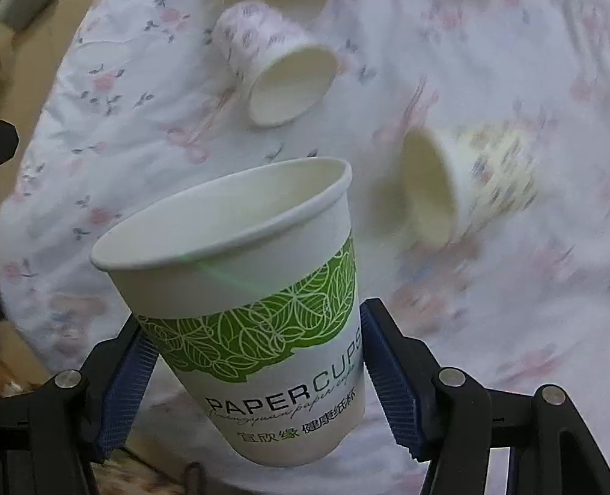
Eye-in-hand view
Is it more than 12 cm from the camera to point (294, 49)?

yes

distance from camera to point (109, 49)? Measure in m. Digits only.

0.278

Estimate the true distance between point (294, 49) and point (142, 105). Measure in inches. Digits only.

6.3

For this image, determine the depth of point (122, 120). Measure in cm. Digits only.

27.7

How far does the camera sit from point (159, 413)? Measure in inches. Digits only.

9.4

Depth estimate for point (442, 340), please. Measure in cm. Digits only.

22.0

